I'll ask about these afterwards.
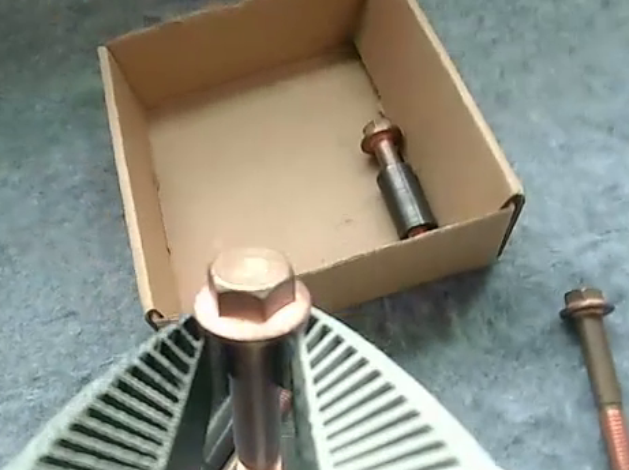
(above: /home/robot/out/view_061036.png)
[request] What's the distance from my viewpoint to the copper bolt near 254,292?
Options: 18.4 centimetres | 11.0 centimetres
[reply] 11.0 centimetres
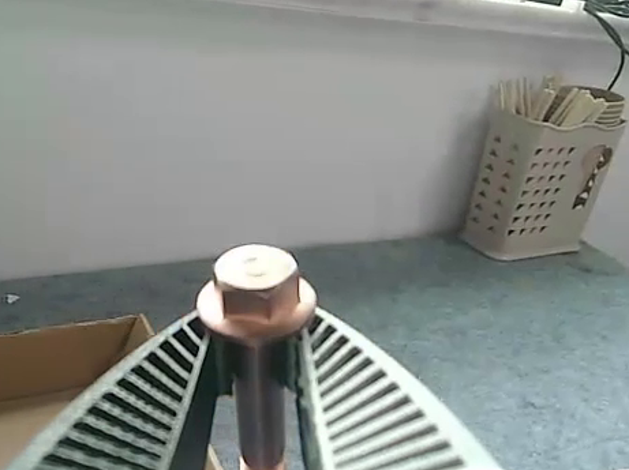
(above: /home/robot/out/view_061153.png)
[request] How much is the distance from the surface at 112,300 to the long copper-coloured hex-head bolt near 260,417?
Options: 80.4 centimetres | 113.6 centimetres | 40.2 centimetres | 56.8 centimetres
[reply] 40.2 centimetres
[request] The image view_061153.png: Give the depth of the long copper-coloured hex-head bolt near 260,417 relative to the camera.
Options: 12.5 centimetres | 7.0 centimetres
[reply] 12.5 centimetres
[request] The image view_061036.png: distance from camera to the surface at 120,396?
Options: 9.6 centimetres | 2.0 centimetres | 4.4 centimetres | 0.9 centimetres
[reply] 9.6 centimetres
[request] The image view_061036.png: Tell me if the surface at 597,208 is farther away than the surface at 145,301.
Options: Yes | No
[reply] Yes
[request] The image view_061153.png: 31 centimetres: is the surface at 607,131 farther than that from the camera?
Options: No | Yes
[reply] Yes
